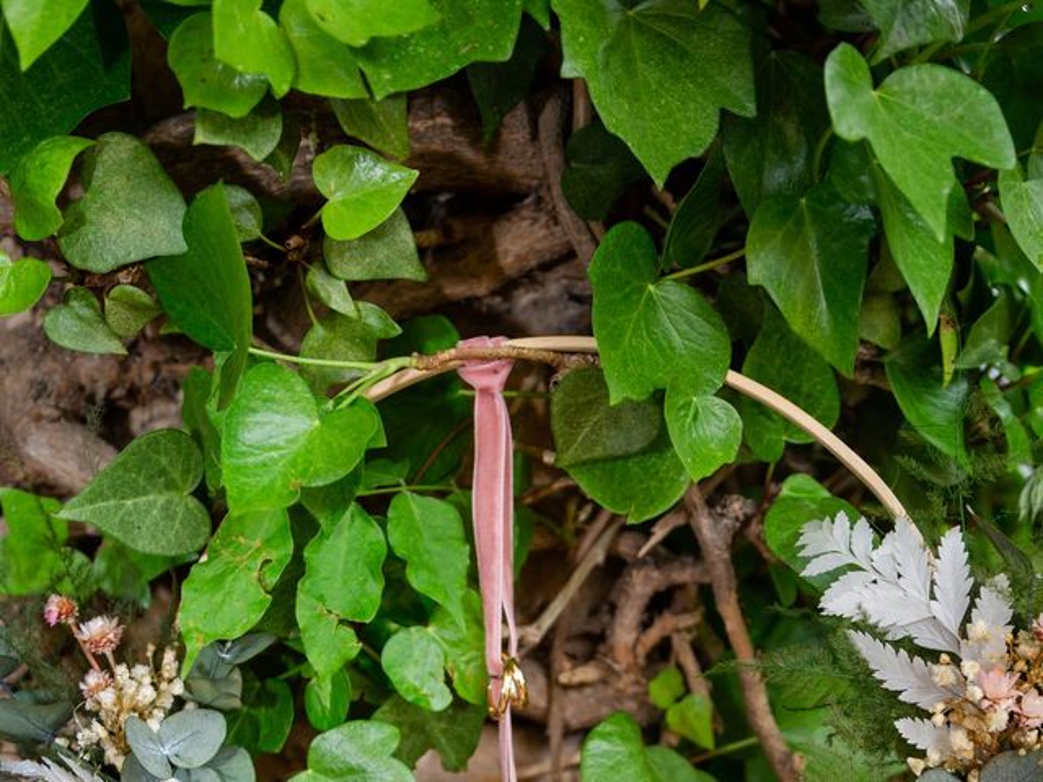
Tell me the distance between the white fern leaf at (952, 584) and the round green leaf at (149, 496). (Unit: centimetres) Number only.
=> 27.6
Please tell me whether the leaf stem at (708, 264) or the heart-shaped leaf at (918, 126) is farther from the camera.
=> leaf stem
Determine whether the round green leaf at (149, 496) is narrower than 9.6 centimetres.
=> yes
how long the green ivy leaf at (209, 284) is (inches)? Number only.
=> 2.7
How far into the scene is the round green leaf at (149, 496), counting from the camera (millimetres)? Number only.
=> 585
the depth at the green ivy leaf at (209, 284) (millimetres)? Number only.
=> 548
